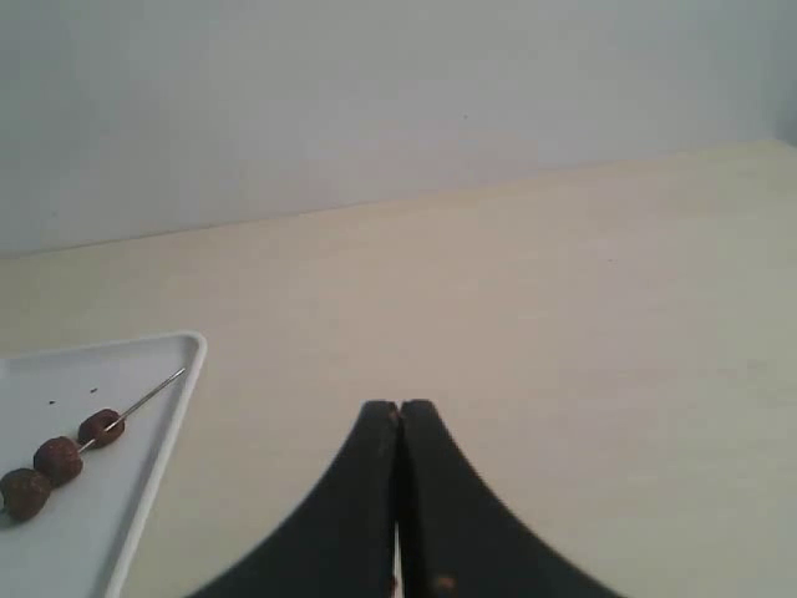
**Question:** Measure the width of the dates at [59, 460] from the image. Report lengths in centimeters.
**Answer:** 3

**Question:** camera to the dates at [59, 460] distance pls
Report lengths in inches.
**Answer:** 15

